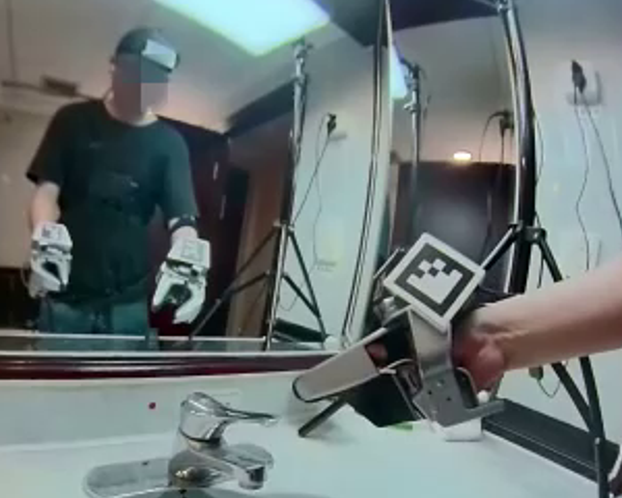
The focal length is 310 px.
### Find the real distance, not the image one, between pixel column 345, row 281 and pixel column 434, row 158. I need it in inches. Reply in plain English.
Approximately 18.4 inches.

### From where this photo was taken, how far away is pixel column 345, row 281? I need it in inches. Reply in plain English.
Around 42.8 inches.

### Looking at this photo, would you say pixel column 216, row 420 is nearer to the camera than pixel column 90, row 245?
yes

### If you stretched a string from pixel column 129, row 289 straight to pixel column 216, row 420, how long would it be? I need it in inches. Reply in plain English.
It's about 30.7 inches.

